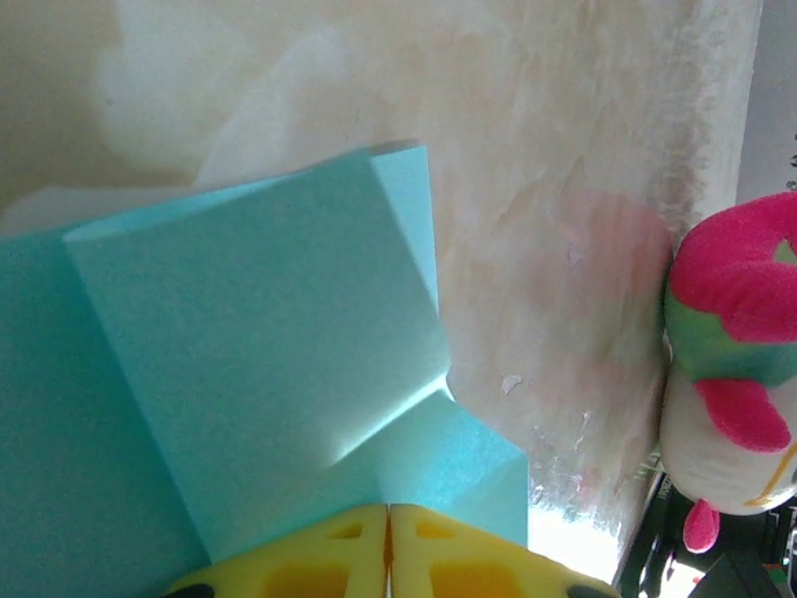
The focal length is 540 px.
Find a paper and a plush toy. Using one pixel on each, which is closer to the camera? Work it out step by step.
Paper: pixel (195, 376), depth ≈ 6.4 cm
Plush toy: pixel (741, 421), depth ≈ 27.5 cm
Depths: 6.4 < 27.5
Closer: paper
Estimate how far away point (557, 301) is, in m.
0.164
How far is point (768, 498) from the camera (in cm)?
30.1
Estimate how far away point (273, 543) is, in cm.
7.6
